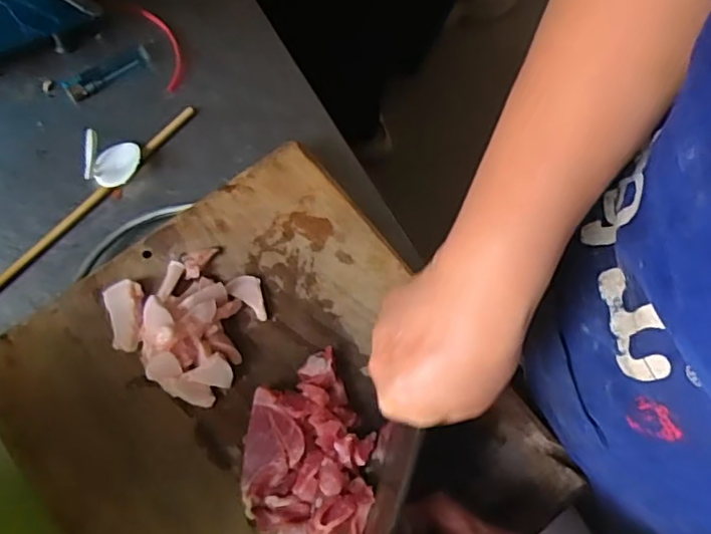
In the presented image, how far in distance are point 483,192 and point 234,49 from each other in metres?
0.393

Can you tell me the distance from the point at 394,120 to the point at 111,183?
0.949 metres

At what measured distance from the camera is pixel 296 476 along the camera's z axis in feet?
1.374

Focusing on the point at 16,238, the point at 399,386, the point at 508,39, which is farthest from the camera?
the point at 508,39

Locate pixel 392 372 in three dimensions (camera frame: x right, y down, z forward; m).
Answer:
(0.021, 0.060, 0.348)

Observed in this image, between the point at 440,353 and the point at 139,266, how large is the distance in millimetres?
267

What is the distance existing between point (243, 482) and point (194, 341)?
10.5 centimetres

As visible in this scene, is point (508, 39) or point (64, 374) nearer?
point (64, 374)

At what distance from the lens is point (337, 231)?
0.494 m

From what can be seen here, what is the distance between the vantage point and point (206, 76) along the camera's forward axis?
58.3 cm

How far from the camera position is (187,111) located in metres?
0.557

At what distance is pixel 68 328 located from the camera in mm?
464

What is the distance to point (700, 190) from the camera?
211 mm

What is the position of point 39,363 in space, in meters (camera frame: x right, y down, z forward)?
(-0.235, 0.072, 0.456)

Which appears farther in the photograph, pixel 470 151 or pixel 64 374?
pixel 470 151

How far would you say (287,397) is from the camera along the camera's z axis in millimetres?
435

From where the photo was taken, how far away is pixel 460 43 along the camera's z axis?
1.373 m

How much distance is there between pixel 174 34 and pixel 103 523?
43.9cm

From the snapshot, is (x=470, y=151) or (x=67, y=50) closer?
(x=67, y=50)

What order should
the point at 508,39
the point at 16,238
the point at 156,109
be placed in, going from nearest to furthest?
the point at 16,238, the point at 156,109, the point at 508,39

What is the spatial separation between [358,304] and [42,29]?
381mm

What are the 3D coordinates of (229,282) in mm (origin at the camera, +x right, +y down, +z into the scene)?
(-98, 12, 475)

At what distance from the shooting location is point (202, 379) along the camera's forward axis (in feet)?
1.448
